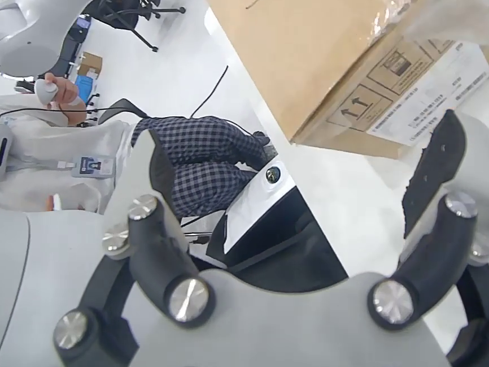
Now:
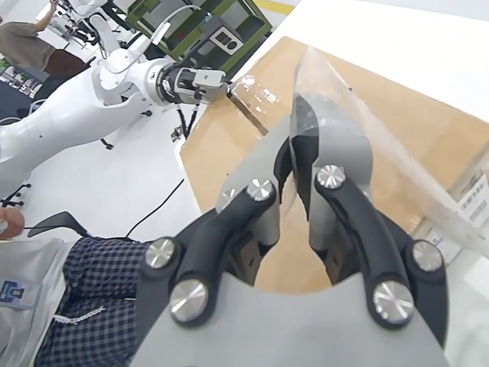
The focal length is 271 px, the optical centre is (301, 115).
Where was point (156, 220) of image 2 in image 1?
[209, 108]
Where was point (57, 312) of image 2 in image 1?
hidden
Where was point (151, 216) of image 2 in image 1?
[205, 105]
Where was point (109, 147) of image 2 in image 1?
[155, 49]
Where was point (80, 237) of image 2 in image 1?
[141, 119]
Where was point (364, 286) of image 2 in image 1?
on the gripper
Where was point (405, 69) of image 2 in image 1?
out of view
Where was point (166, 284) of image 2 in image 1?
on the gripper
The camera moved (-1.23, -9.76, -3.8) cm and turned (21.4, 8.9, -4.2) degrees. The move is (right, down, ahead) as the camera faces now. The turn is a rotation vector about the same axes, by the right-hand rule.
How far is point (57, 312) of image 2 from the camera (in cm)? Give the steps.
In image 1: hidden, so can't triangulate
Estimated depth ≈ 65.5 cm
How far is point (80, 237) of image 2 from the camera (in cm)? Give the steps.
In image 1: (141, 119)
Lens distortion: too large to triangulate
Estimated depth ≈ 83.7 cm
